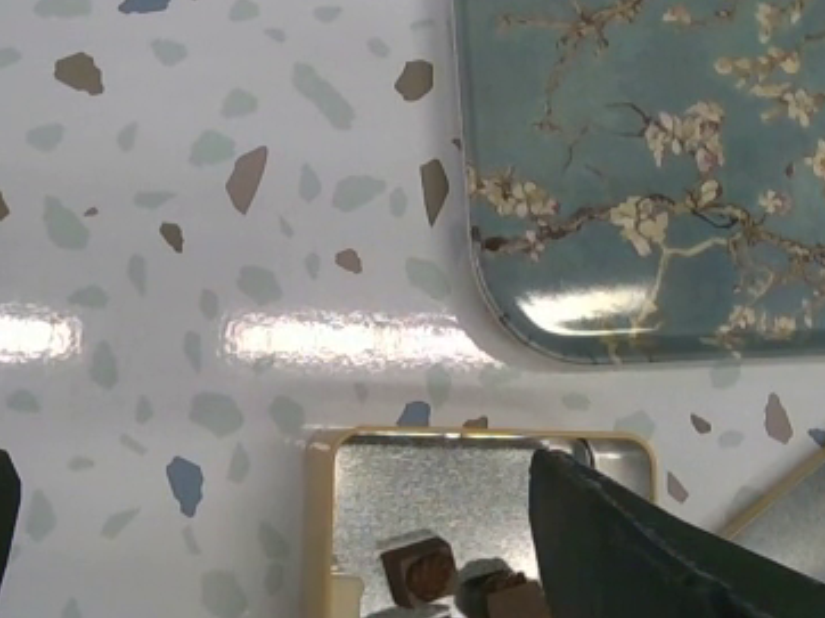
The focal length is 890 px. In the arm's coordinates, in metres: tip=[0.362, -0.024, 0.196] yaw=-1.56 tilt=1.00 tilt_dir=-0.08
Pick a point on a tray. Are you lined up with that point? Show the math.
Tray: at (746, 101)
Spot straight below the gripper: (214, 458)
Offset right in the picture ≈ 0.220 m
Offset up in the picture ≈ 0.150 m
Picture right, in the arm's axes = (cos(yaw), sin(yaw)) = (cos(-1.56), sin(-1.56)) = (0.011, -1.000)
Picture up, in the arm's axes = (-sin(yaw), cos(yaw)) = (1.000, 0.011)
Move = offset right × picture right + offset up × picture up = 0.220 × (0.011, -1.000) + 0.150 × (1.000, 0.011) = (0.152, -0.218) m
New position = tip + move = (0.362, -0.024) + (0.152, -0.218) = (0.514, -0.242) m
Distance to move = √(0.152² + (-0.218)²) = 0.266 m
Lined up (within 0.02 m)? 0.266 ≥ 0.02, so no
